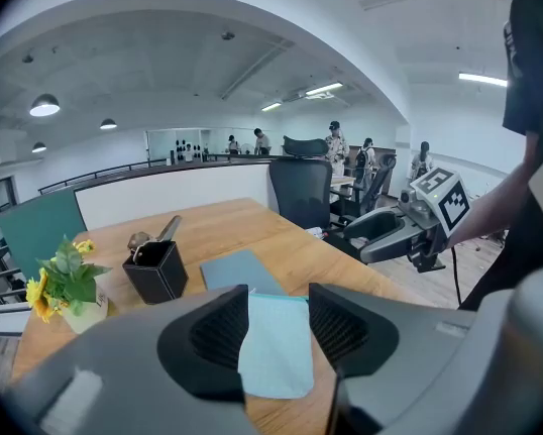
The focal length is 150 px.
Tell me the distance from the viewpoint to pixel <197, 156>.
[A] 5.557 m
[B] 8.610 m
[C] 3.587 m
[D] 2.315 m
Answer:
[A] 5.557 m
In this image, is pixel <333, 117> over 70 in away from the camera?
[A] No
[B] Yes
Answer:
[B] Yes
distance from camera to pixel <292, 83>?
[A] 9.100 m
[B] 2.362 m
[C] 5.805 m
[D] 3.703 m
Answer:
[D] 3.703 m
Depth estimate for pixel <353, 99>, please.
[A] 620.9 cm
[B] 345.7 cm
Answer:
[B] 345.7 cm
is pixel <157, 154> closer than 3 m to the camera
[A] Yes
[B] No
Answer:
[B] No
